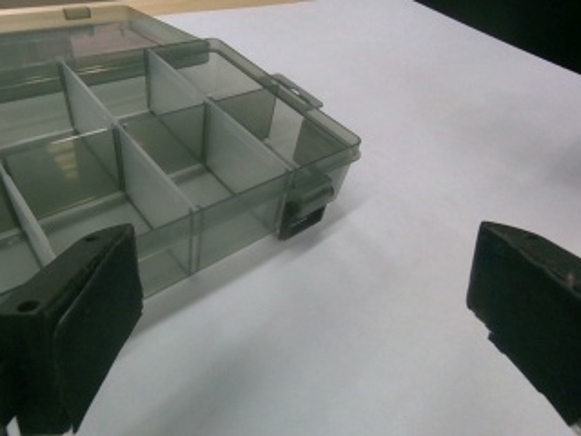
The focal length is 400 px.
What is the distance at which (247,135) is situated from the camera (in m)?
0.182

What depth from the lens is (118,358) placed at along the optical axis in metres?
0.140

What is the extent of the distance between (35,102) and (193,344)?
0.152m

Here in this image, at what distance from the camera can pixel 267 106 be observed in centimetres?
22.8

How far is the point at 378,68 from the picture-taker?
375mm

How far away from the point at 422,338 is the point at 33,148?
0.587 feet

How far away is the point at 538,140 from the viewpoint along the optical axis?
1.088 ft

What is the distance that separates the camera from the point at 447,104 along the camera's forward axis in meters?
0.346

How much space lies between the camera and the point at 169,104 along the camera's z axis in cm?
22.7

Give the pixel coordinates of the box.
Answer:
[153, 155]

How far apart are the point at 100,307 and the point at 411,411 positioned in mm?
127

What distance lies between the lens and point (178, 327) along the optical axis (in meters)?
0.154

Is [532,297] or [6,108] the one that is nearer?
[532,297]

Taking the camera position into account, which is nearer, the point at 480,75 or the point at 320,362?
the point at 320,362

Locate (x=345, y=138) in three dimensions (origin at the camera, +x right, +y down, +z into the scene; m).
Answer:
(0.028, -0.040, 0.203)

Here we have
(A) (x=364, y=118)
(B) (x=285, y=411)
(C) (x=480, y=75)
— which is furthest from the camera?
(C) (x=480, y=75)

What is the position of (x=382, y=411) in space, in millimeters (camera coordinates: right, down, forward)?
(34, 72, 149)
